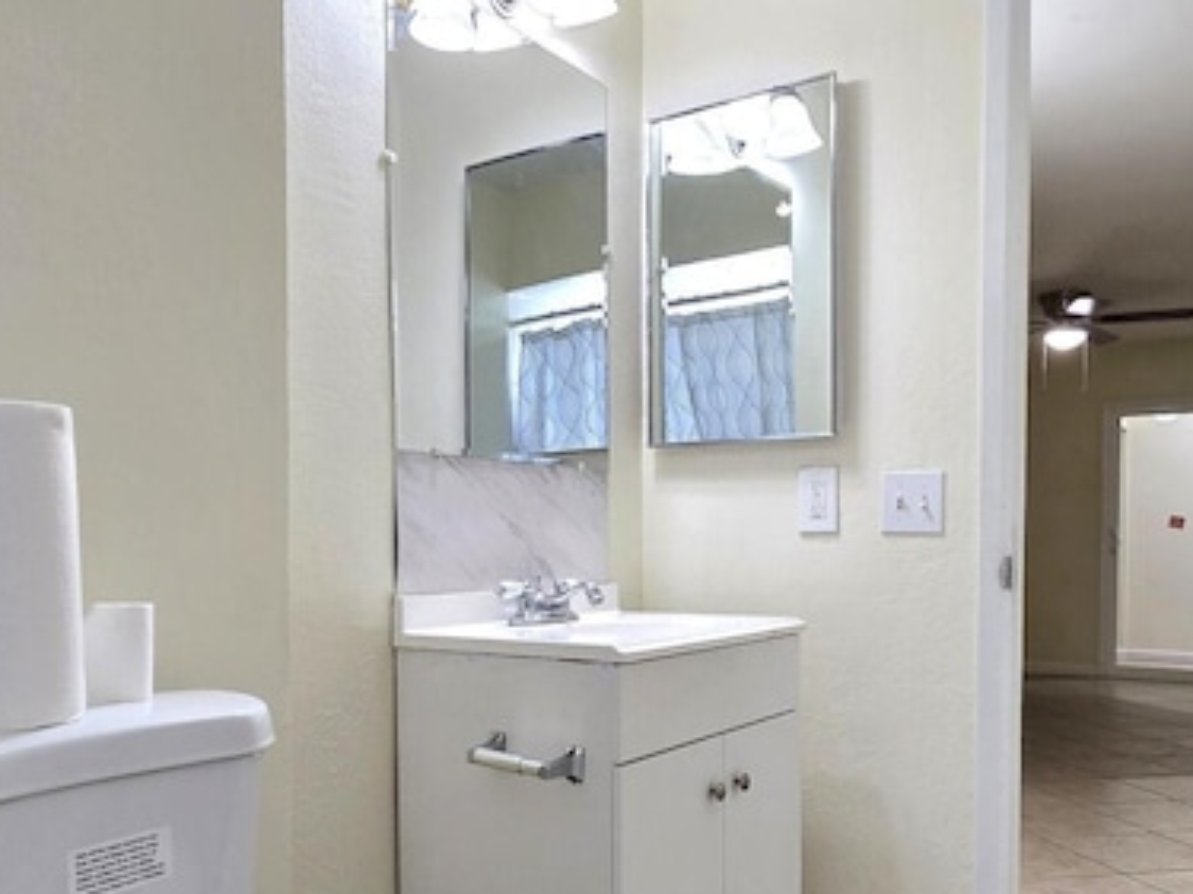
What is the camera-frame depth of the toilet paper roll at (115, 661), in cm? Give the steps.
Edge pixels: (118, 601), (118, 705)
Real size across the view ≈ 9.9 cm
Apparent size = 705 - 601 = 104 px
Focal length ≈ 1160 px
Distance from the camera = focal length · real size / apparent size = 1160 · 9.9 / 104 = 110.4 cm
